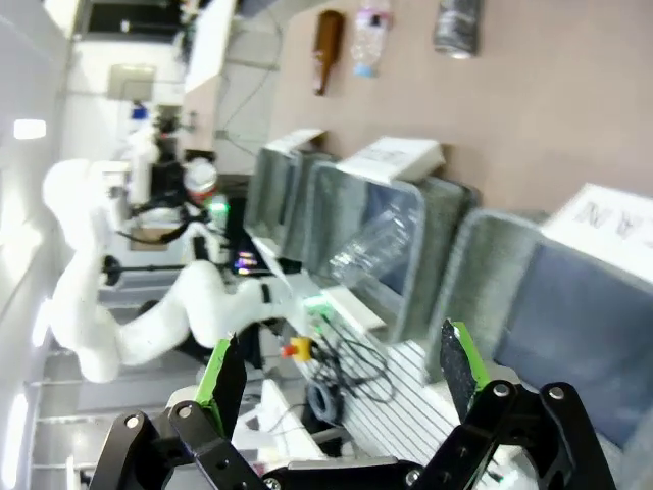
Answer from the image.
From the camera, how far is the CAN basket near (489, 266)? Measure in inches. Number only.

15.6

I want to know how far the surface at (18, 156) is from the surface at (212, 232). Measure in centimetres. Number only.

266.7

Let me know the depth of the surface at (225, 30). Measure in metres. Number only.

1.616

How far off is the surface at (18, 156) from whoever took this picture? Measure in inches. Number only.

106.0

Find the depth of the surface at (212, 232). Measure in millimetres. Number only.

1967

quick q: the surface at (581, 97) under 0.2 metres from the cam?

no

